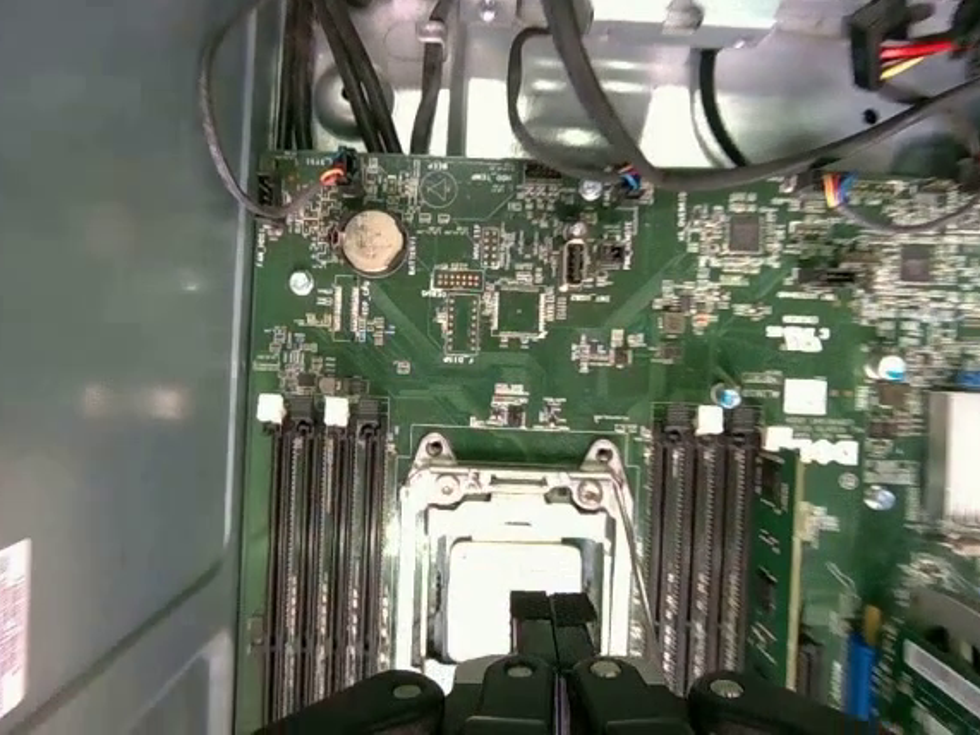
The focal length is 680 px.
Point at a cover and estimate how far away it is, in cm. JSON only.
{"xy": [505, 490], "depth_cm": 21.8}
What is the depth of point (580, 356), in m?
0.225
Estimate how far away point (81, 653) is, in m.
0.141
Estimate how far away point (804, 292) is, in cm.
22.6
